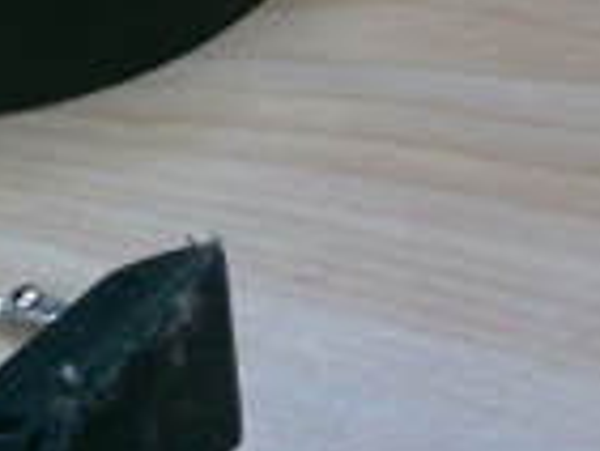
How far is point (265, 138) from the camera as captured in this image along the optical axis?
185mm

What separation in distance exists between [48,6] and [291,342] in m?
0.077

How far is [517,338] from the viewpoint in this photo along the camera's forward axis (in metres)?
0.146

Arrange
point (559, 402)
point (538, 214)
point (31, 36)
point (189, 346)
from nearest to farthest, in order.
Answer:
point (189, 346) → point (559, 402) → point (538, 214) → point (31, 36)

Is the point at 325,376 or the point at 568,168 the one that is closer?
the point at 325,376

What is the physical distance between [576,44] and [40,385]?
149 mm

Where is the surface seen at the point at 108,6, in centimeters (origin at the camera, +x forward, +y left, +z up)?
(18.7, 3.4, 4.1)

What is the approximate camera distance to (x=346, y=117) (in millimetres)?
185

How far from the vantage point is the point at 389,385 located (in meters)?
0.145

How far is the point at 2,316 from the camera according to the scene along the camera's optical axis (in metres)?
0.165

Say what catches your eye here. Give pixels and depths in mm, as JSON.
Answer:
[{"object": "tray", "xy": [40, 27], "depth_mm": 185}]

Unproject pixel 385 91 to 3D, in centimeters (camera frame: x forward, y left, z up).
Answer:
(18.9, -1.8, 2.7)

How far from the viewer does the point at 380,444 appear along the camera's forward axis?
13.8cm

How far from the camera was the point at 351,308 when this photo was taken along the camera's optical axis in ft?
0.511

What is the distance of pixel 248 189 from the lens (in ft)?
0.582

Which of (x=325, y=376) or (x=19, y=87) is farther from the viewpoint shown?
(x=19, y=87)

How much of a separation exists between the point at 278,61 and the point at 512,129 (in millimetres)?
52

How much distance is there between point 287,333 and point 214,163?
0.140 ft
